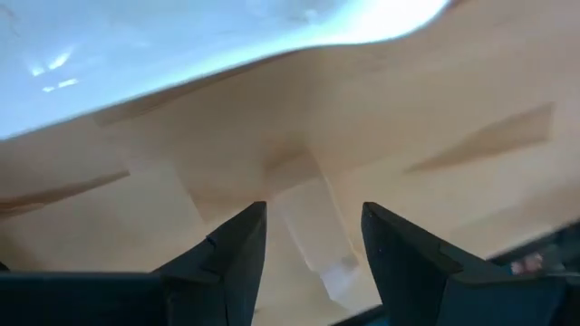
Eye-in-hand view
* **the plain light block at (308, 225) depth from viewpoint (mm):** 199
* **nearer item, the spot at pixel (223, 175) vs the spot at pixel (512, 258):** spot at pixel (223, 175)
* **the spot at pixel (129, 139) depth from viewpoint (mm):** 147
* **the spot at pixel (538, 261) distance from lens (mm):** 280
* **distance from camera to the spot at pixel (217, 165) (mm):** 164
